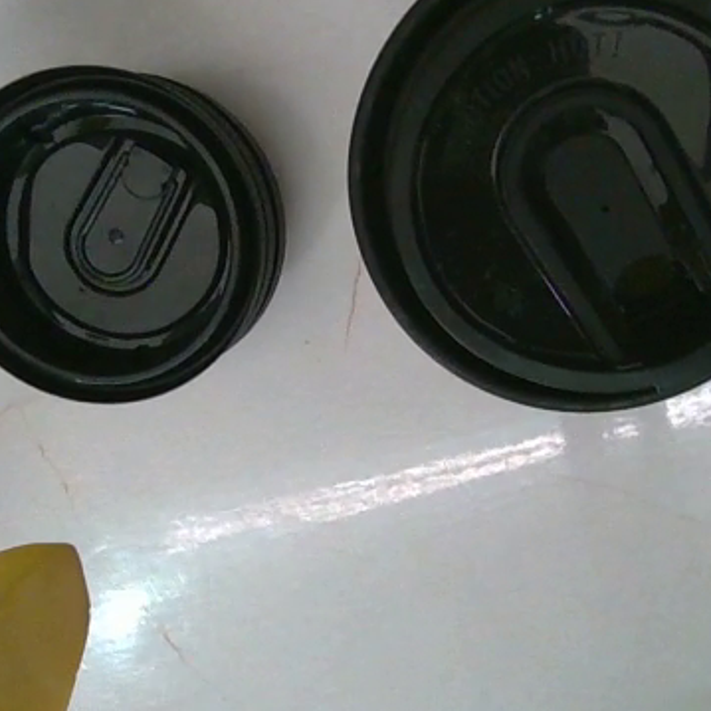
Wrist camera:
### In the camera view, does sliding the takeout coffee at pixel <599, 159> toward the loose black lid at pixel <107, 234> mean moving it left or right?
left

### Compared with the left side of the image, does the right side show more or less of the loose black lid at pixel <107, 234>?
less

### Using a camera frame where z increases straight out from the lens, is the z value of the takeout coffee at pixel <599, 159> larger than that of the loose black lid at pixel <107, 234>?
no

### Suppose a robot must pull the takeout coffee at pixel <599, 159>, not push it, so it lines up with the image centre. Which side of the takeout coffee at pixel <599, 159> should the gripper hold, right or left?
left

